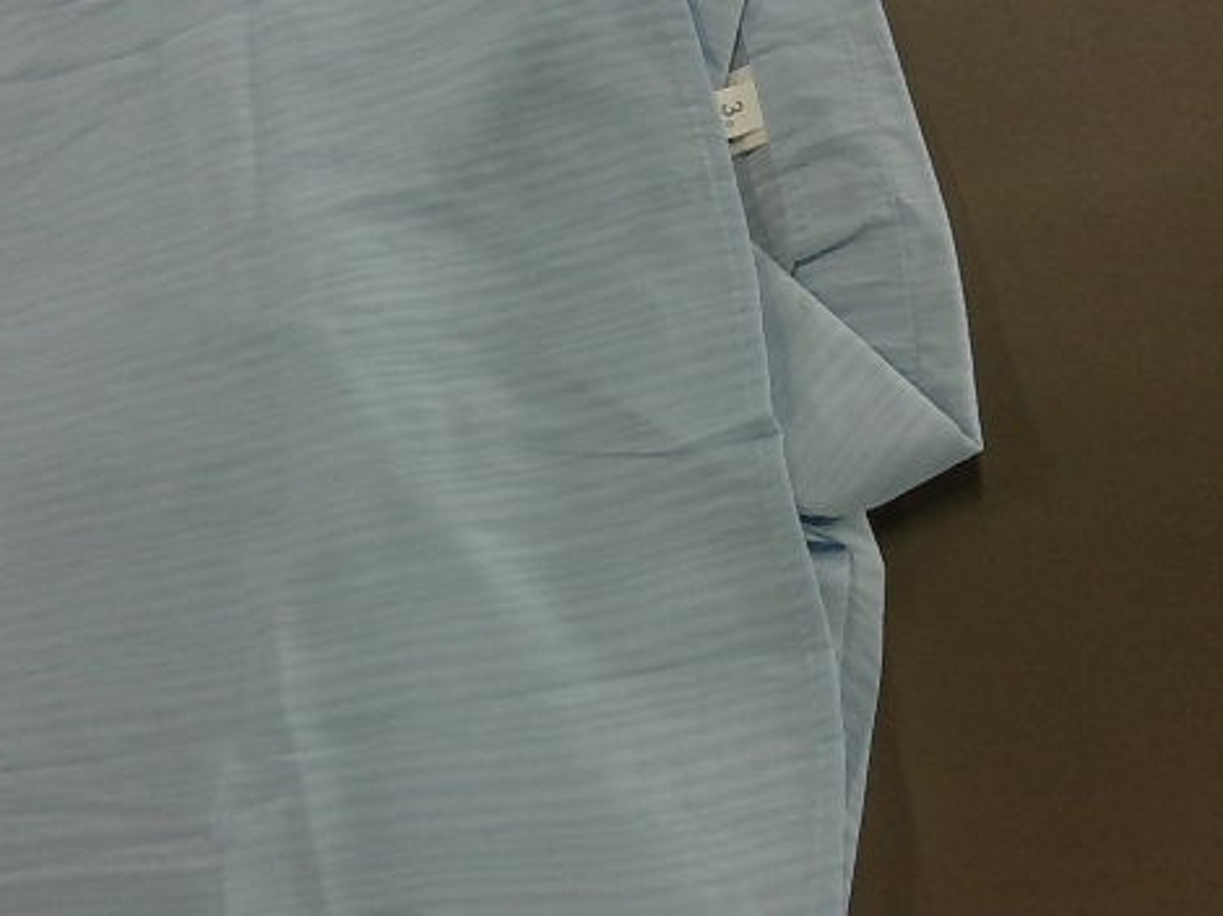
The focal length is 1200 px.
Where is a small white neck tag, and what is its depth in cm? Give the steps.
Position in the image: (735, 102)
Opposite edges: (731, 76), (751, 146)
Span in the image = sqrt((751 - 731)^2 + (146 - 76)^2) = 73 px
Real span: about 2.2 cm
Distance from the camera = focal length * real span / span in the image = 1200 * 2.2 / 73 = 36.2 cm
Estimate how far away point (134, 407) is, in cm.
38.3
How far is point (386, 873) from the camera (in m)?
0.33
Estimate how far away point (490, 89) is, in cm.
37.0
